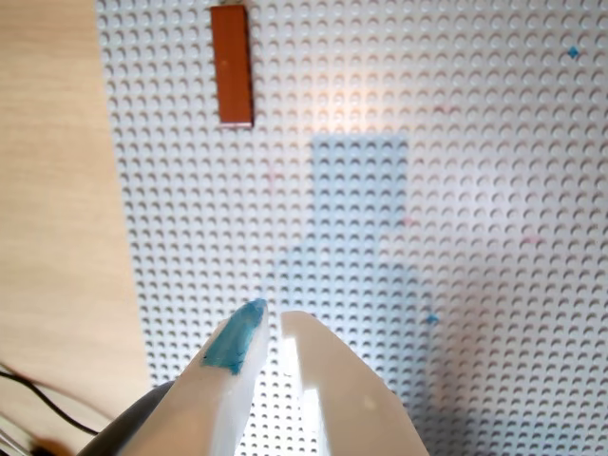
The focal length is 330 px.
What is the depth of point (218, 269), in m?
0.179
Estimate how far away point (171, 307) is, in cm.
19.1
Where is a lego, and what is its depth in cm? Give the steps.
Position in the image: (233, 65)
Endpoints: (214, 67), (250, 64)
Size in pixels = √((250 − 214)² + (67 − 64)²) = 36 px
True size ≈ 1.6 cm
Depth = focal length × true size ÷ size in pixels = 330 × 1.6 ÷ 36 = 14.7 cm
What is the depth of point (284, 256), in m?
0.171
